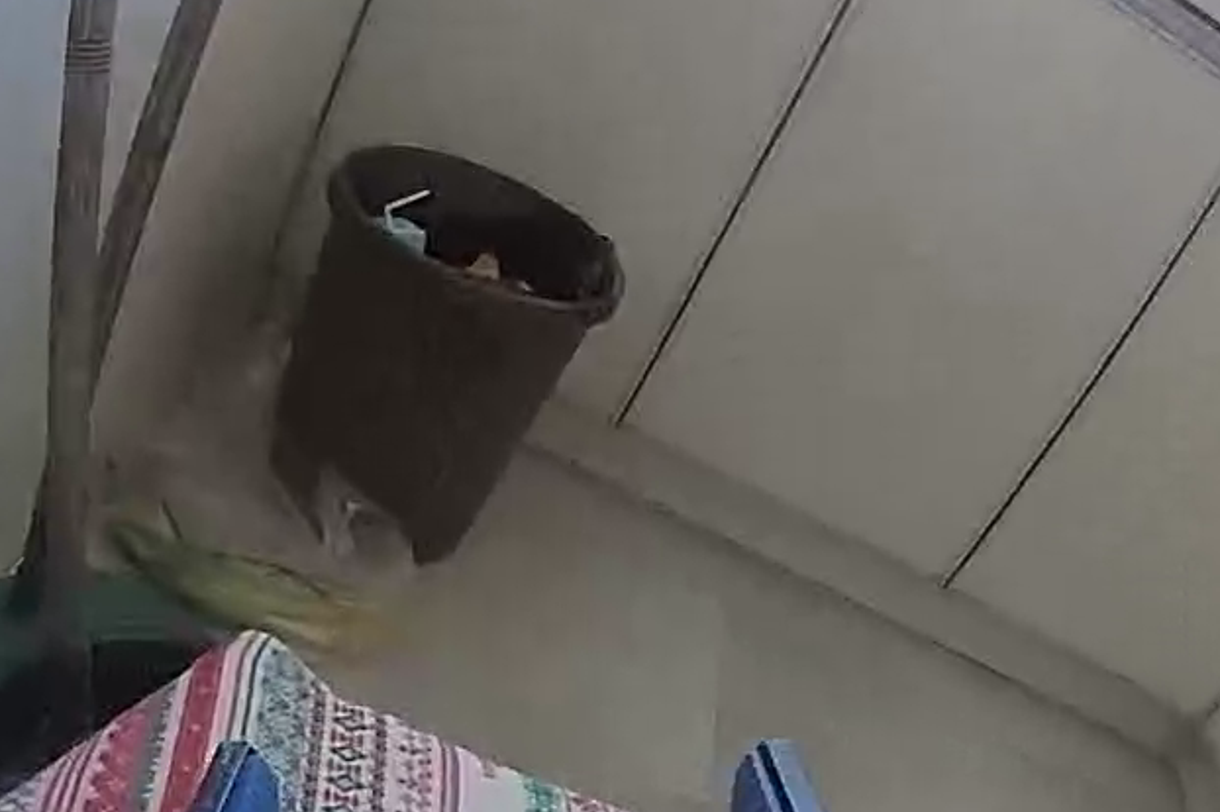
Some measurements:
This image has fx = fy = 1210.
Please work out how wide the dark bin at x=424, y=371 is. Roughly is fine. 212 mm
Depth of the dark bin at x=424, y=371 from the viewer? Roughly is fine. 946 mm
